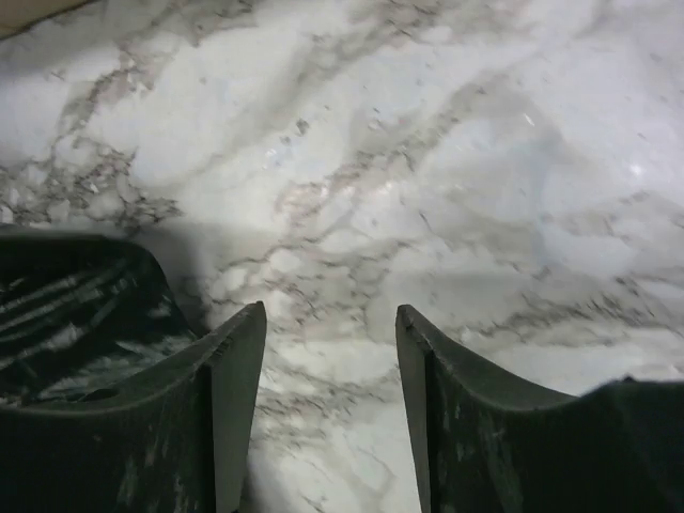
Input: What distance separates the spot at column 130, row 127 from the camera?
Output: The distance between the lens and the spot at column 130, row 127 is 0.279 m.
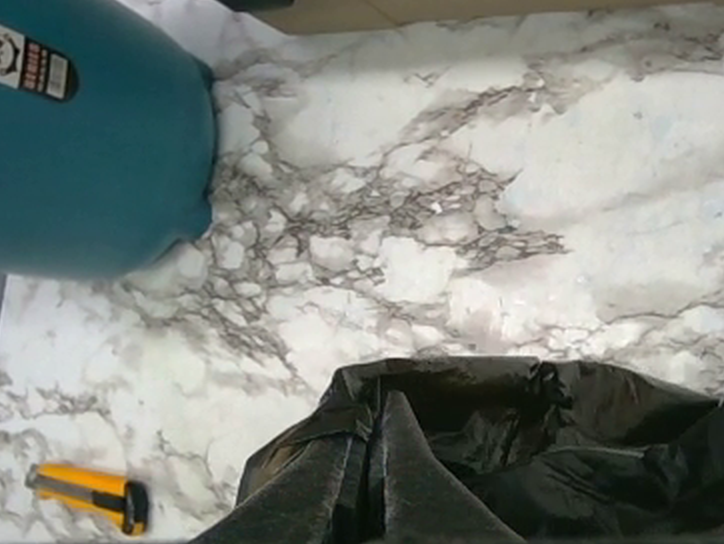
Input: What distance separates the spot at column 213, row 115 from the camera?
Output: The distance between the lens and the spot at column 213, row 115 is 0.605 m.
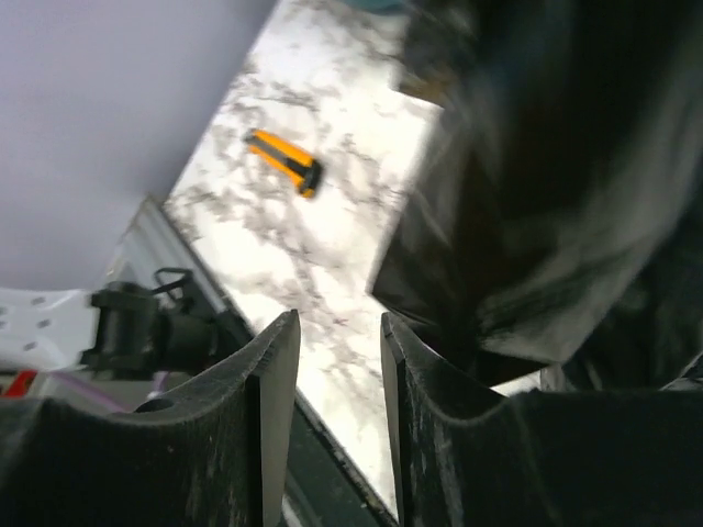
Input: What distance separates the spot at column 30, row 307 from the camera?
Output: The distance between the lens and the spot at column 30, row 307 is 0.320 m.
